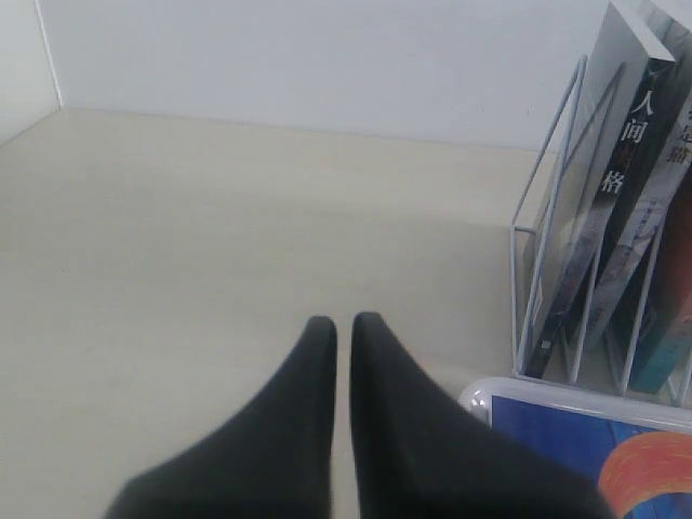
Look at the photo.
The blue book at [562, 438] — depth? [millimetres] Just the number.
=> 311
which is deeper the spot at [636, 17] or the spot at [233, 448]
=> spot at [636, 17]
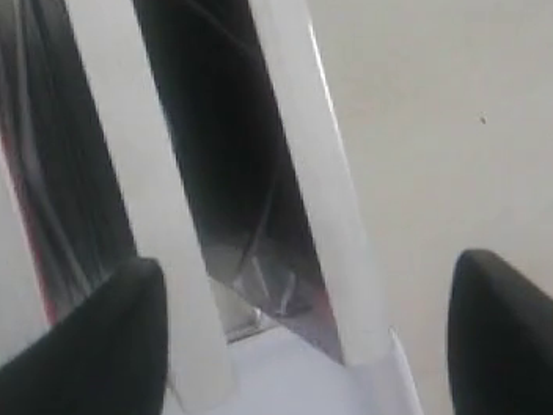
The blue book at [118, 110] — depth? [millimetres] Just the number.
=> 145
which is deeper the spot at [146, 93] or the spot at [536, 90]
=> spot at [536, 90]
